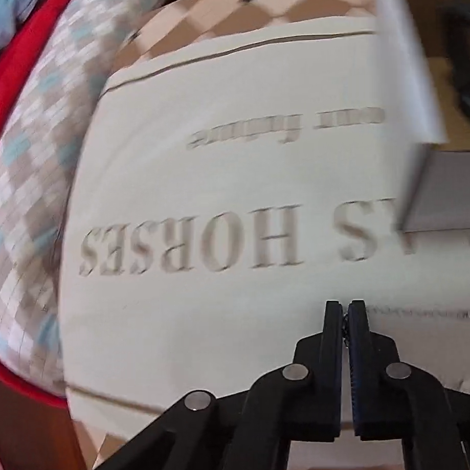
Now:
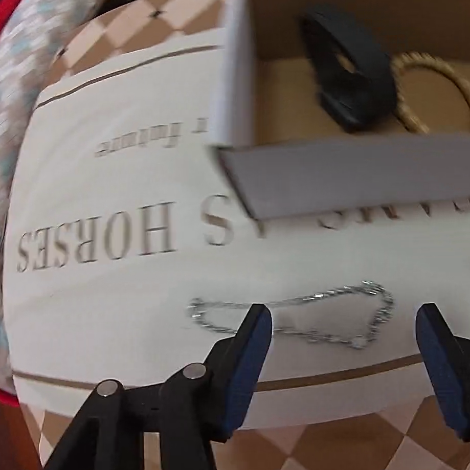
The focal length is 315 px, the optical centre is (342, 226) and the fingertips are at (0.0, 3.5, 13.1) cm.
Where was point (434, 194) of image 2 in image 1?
out of view
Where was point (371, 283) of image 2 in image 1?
out of view
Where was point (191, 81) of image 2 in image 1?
[304, 71]
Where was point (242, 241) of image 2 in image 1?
[387, 256]
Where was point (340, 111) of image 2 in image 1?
out of view
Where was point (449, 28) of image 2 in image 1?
out of view
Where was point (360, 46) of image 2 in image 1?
out of view
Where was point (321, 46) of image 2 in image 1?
[459, 47]
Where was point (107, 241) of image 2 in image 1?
[207, 247]
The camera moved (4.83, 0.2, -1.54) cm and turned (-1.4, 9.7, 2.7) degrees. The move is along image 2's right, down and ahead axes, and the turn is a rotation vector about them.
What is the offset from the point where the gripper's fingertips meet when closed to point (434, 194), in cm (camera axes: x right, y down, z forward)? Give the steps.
Match in image 1: out of view, so can't triangulate
Estimated depth ~ 16.0 cm
Right of the camera ~ 4.9 cm
Down from the camera ~ -1.7 cm
Offset = (right, down, depth) - fingertips = (4.9, -1.7, 16.0) - (0.0, 3.5, 13.1) = (4.9, -5.2, 2.9) cm
Would the fingertips close on that exact spot? no
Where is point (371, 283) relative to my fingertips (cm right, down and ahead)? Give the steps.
Match in image 1: out of view, so can't triangulate
Estimated depth ~ 15.7 cm
Right of the camera = (x - centre x) * depth / focal length = (371 - 342) * 15.7 / 315 = 1.4 cm
Down from the camera = (y - centre y) * depth / focal length = (283 - 226) * 15.7 / 315 = 2.8 cm
Offset = (right, down, depth) - fingertips = (1.4, 2.8, 15.7) - (0.0, 3.5, 13.1) = (1.4, -0.7, 2.6) cm
Would the fingertips close on that exact spot? no
